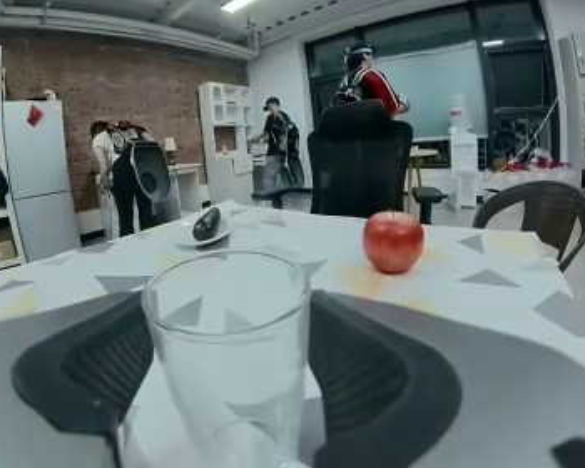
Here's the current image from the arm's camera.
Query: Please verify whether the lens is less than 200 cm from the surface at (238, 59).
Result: No
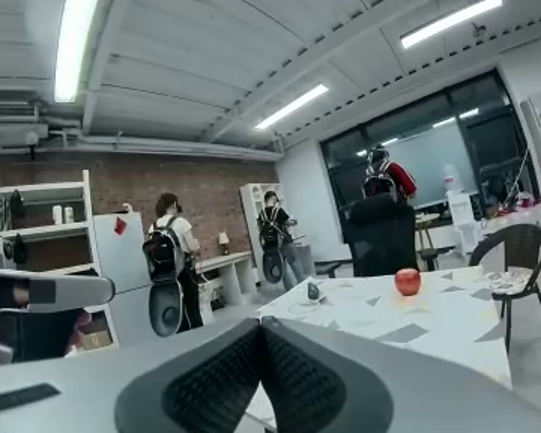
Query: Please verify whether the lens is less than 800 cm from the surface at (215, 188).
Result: Yes
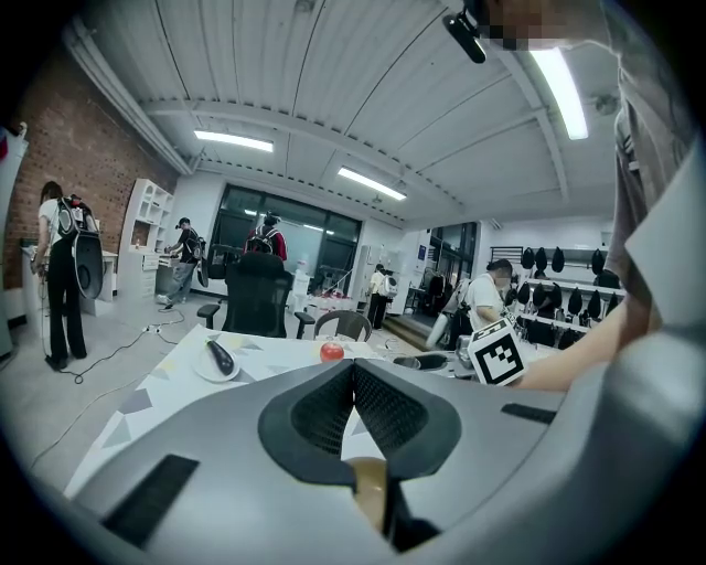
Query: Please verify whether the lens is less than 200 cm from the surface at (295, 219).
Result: No
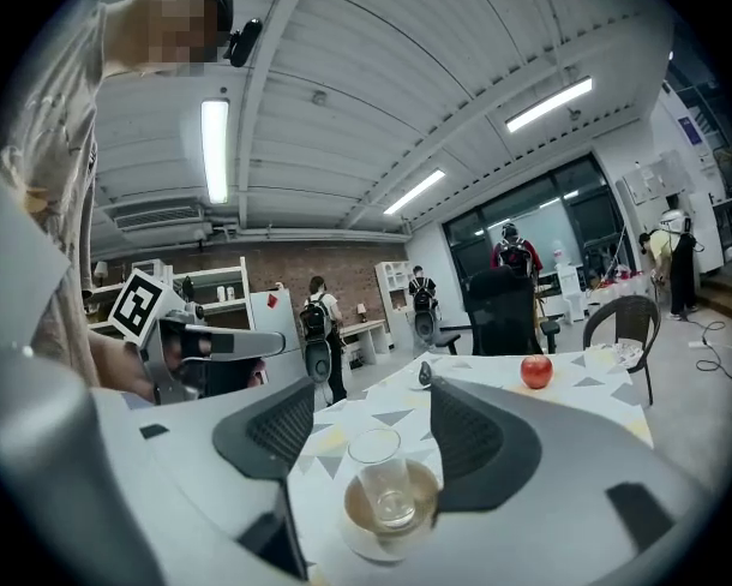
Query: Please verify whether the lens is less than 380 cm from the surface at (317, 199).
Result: Yes
